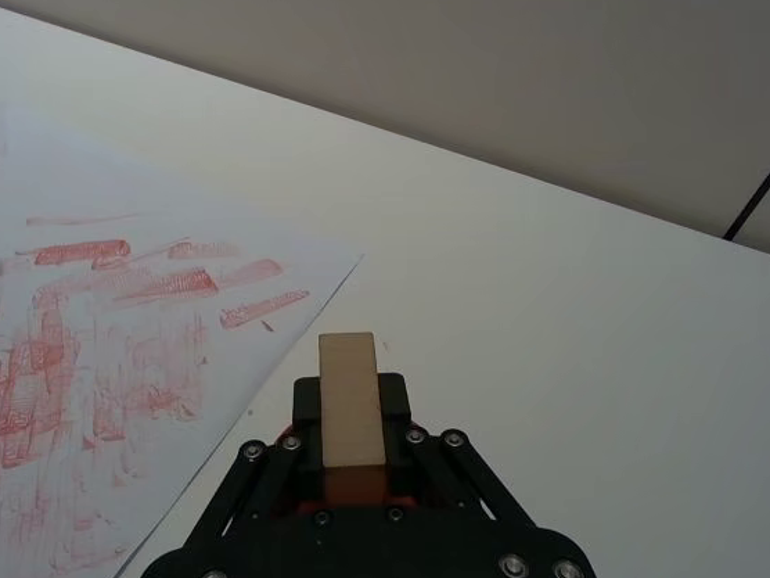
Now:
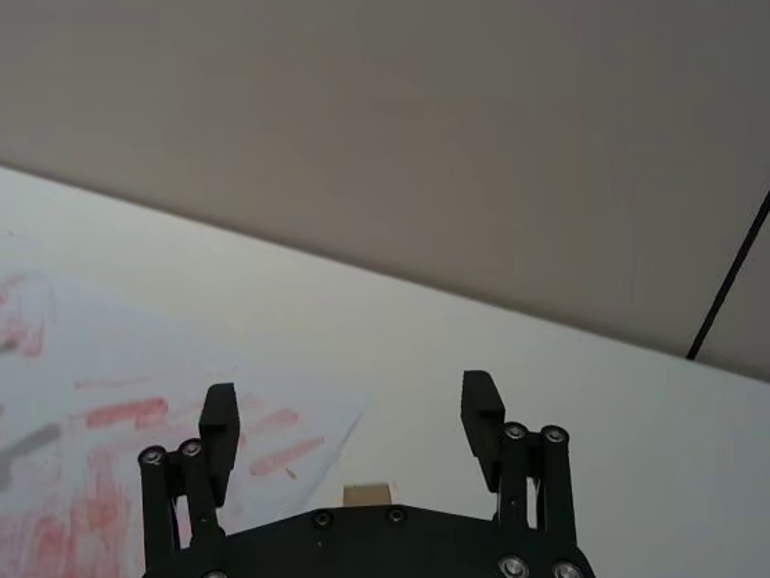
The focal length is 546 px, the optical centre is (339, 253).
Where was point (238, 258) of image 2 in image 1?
[223, 101]
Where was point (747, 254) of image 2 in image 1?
out of view
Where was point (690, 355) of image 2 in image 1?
[727, 236]
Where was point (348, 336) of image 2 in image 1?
[343, 188]
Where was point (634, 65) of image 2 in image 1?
out of view
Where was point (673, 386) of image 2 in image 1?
[708, 262]
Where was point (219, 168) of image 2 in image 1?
out of view
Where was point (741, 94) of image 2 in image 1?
out of view
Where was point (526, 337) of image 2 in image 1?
[546, 202]
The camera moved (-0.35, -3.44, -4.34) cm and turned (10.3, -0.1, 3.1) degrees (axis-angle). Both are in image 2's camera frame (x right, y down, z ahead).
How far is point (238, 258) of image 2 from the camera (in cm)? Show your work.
Match in image 1: (223, 101)
Lens distortion: small
Corrected for the turn = (223, 101) rotated by (-10.3, 0.1, -3.1) degrees = (222, 209)
Shift in y = 209 - 258 = -49 px
Pixels from centre = 209 - 253 = -44 px
Depth = (focal length * move down - pixels from centre * move ahead) / shift = (546 * (-3.44) - (-44) * (-4.34)) / (-49) = (-1878.24 - 190.96) / (-49) = -2069.2 / (-49) = 42.2 cm
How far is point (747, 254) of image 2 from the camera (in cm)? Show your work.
Match in image 1: out of view, so can't triangulate
Depth by eye ≈ 33.7 cm
